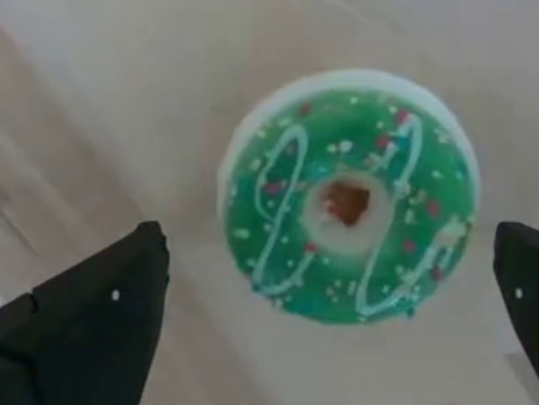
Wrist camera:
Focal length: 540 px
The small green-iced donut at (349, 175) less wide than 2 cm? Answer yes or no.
no
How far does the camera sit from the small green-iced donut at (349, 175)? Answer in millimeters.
97 mm
